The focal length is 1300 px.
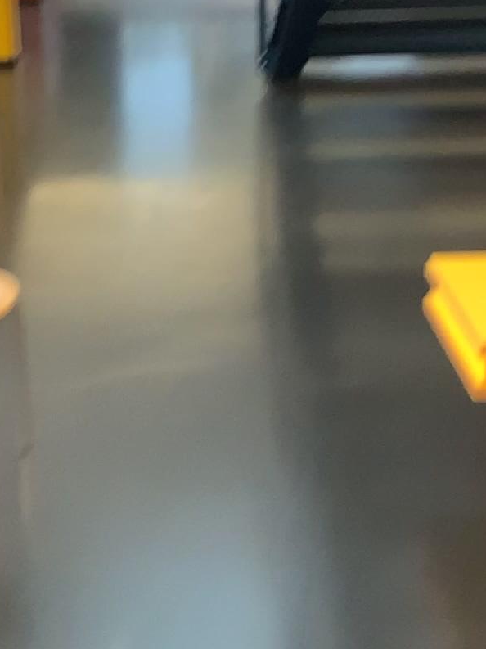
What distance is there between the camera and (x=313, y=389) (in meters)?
3.54

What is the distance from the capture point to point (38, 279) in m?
4.26

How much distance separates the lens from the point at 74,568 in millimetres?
2769

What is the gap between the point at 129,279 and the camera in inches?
168

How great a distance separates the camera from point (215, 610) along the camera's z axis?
8.65ft

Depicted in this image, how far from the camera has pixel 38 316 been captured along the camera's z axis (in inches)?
157

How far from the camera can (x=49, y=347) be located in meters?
3.80

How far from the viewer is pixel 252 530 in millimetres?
2900

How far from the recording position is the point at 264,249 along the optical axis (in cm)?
452
